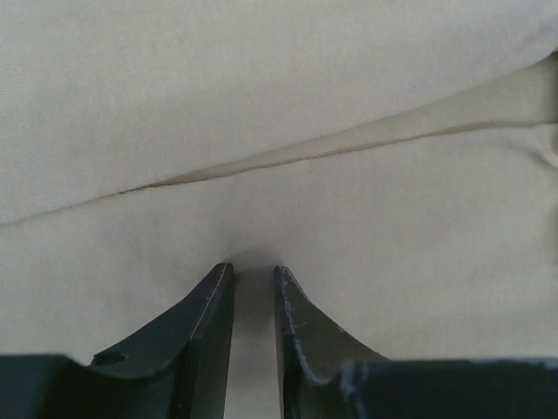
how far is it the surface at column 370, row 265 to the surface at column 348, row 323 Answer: 1.0 inches
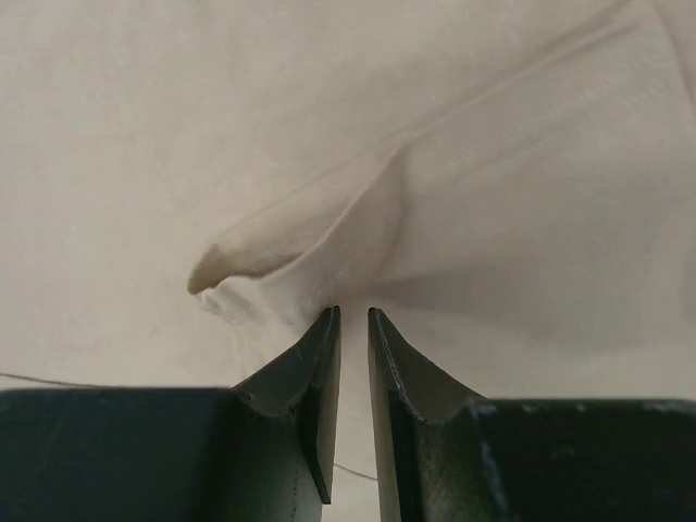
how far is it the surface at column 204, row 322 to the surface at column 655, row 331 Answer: 7.1 inches
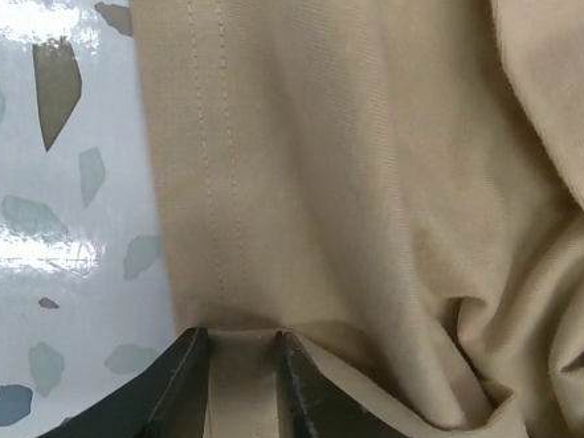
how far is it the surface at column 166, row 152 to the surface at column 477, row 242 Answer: 3.5 inches
